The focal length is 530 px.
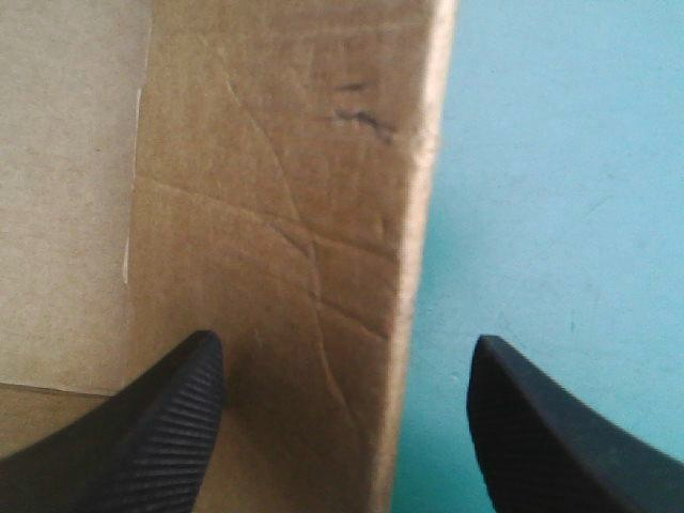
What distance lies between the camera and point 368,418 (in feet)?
0.301

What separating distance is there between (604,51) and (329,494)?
15.7 centimetres

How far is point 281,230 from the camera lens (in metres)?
0.110

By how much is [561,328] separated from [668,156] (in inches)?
2.71

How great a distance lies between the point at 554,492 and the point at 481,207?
0.117m

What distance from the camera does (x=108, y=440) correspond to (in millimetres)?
75

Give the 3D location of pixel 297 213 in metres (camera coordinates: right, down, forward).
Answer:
(-0.009, -0.004, 0.105)

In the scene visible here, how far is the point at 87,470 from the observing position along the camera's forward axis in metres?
0.067

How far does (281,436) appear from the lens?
113mm

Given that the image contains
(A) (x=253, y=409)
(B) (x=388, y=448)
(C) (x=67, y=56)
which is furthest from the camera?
(C) (x=67, y=56)

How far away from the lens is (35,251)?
0.189 meters

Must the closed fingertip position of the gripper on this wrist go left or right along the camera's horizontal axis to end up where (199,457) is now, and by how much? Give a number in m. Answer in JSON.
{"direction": "left", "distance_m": 0.029}

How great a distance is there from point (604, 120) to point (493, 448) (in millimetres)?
122

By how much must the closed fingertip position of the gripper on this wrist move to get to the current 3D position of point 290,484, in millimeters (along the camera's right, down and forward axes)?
(-12, 21, -11)

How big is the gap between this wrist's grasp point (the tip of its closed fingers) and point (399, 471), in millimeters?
103

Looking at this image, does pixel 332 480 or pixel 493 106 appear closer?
pixel 332 480

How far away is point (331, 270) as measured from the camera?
0.321 ft

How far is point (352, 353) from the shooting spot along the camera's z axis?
9.4 centimetres

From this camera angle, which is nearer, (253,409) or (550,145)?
(253,409)

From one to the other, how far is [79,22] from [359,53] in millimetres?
128

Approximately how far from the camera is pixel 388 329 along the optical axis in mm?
87

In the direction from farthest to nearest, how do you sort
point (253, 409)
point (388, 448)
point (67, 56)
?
point (67, 56) → point (253, 409) → point (388, 448)

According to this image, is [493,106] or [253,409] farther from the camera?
[493,106]

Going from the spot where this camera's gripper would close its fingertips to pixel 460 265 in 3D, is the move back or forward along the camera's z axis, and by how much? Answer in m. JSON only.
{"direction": "forward", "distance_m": 0.066}

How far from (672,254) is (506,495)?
5.04 inches

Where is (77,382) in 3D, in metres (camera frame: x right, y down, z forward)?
(-0.098, 0.056, 0.199)

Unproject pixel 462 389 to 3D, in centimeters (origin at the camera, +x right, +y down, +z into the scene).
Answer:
(4.5, 5.9, 19.7)
